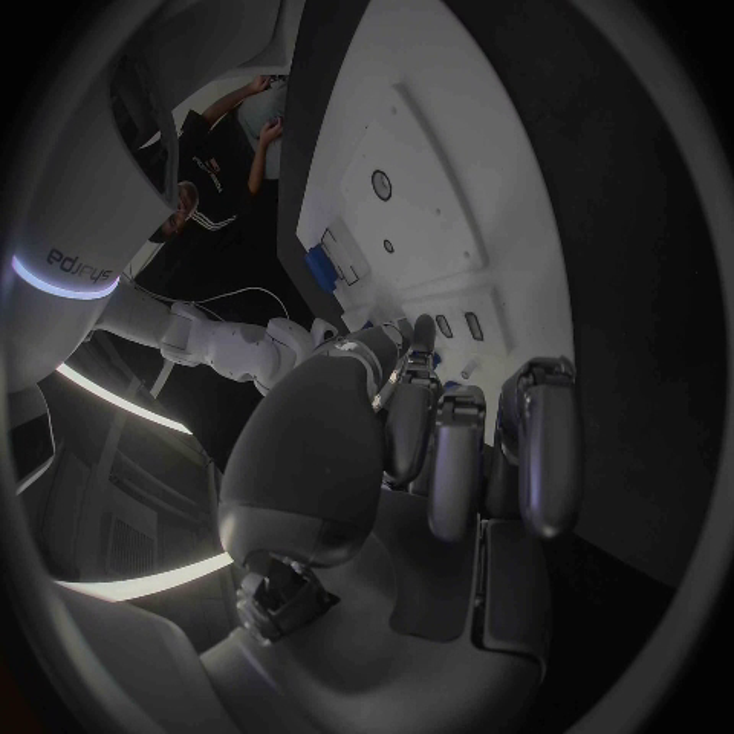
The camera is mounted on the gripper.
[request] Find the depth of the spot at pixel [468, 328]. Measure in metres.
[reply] 0.168 metres.
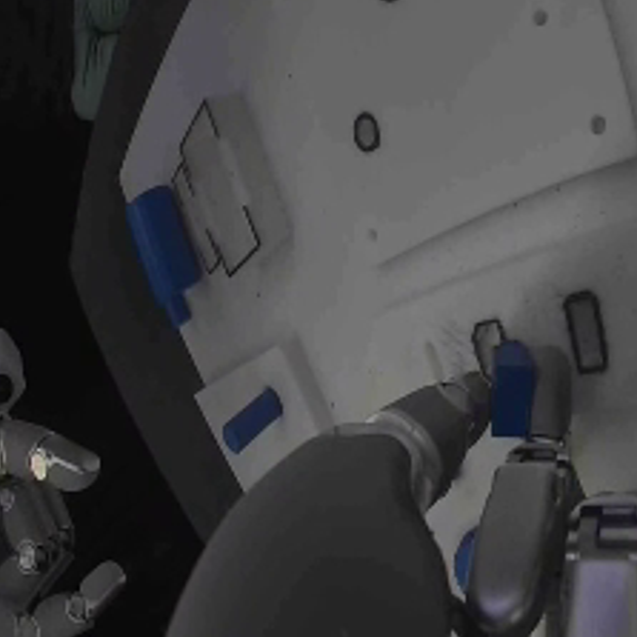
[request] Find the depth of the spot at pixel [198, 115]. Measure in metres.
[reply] 0.194 metres.
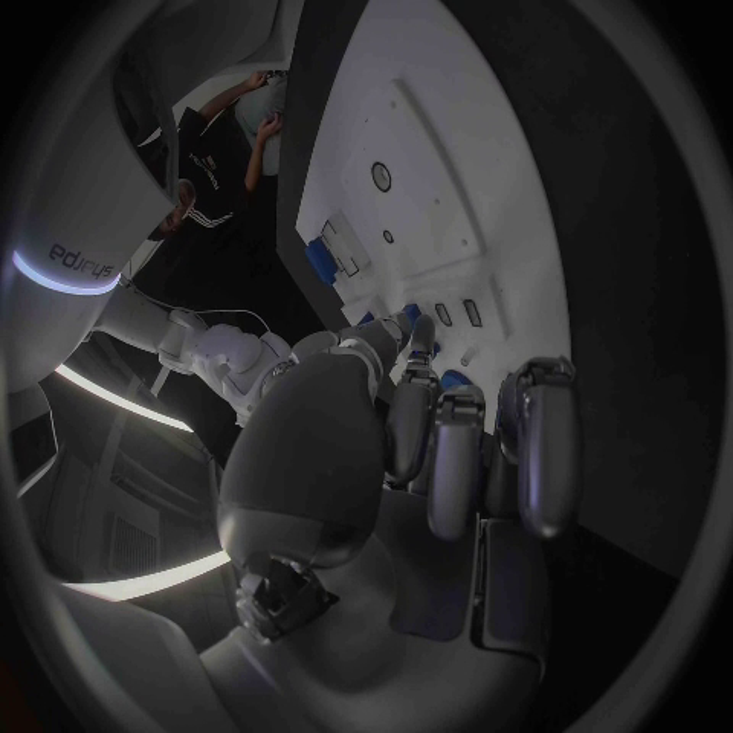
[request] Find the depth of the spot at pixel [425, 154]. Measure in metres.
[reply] 0.106 metres.
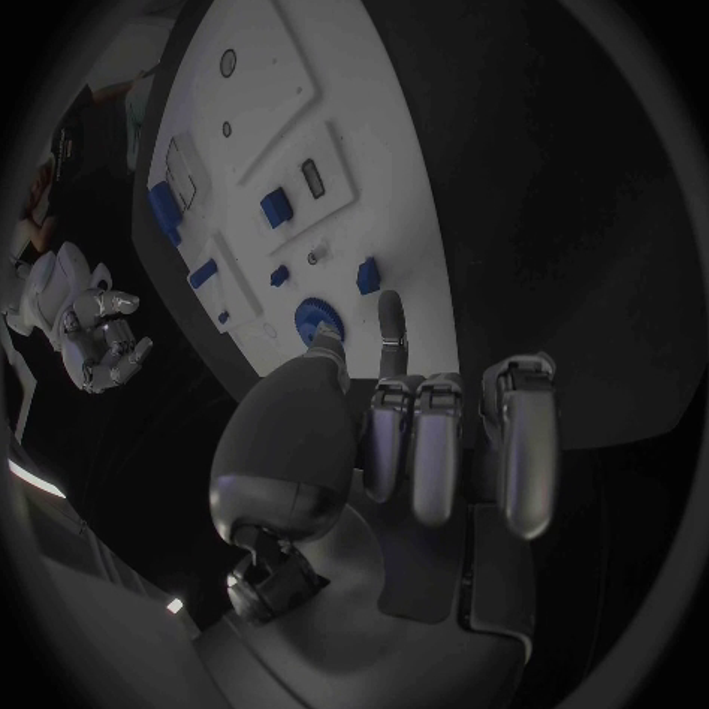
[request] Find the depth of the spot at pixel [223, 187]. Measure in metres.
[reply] 0.165 metres.
